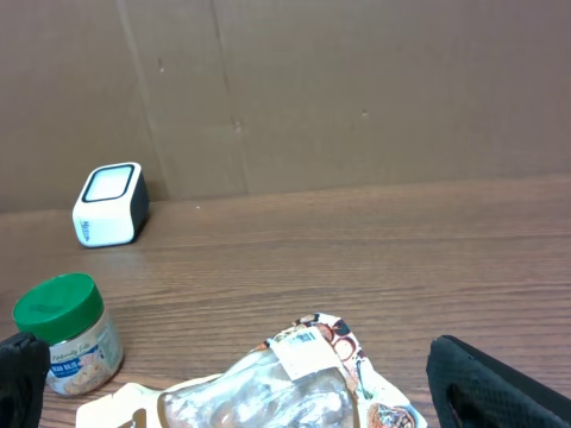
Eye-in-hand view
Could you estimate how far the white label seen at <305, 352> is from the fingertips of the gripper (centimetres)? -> 20.6 centimetres
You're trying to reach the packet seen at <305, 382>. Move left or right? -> right
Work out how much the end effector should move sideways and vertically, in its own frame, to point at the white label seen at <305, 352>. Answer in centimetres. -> right by 4.3 centimetres and down by 14.1 centimetres
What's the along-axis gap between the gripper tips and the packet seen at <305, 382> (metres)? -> 0.118 metres
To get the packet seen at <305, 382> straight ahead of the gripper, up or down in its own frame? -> down
